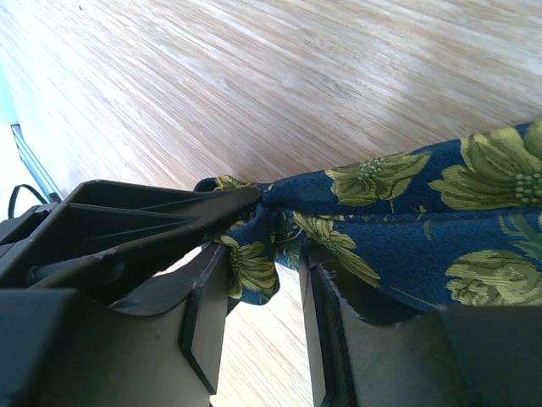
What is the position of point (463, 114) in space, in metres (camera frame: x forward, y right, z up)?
(0.093, 0.054, 0.025)

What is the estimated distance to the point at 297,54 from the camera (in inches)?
4.96

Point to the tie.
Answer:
[406,213]

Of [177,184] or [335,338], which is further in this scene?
[177,184]

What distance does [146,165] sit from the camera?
0.843 ft

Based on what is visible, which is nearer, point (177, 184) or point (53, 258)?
point (53, 258)

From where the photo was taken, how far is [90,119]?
1.031ft

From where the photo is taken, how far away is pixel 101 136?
1.013 ft

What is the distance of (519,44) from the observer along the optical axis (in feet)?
0.262

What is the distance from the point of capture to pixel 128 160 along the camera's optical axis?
0.280 meters

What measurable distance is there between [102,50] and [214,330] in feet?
0.776

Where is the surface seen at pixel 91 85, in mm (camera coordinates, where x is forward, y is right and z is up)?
(284, -157, 102)

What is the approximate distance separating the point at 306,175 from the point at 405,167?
39 millimetres

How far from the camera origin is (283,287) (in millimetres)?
182

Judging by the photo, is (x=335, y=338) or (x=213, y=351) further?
(x=213, y=351)

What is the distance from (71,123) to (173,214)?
0.305 meters

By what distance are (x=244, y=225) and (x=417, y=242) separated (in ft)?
0.218

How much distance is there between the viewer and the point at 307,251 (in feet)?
0.424
